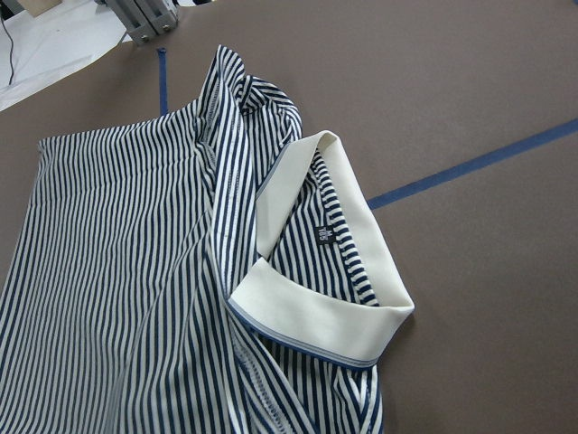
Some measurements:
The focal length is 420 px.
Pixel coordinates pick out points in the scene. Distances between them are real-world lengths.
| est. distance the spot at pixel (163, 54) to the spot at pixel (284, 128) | 262 millimetres |
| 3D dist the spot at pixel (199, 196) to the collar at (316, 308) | 164 millimetres |
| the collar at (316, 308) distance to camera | 278 millimetres |
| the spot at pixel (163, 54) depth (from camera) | 543 millimetres |
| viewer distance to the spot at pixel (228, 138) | 364 millimetres |
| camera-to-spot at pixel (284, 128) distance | 381 millimetres |
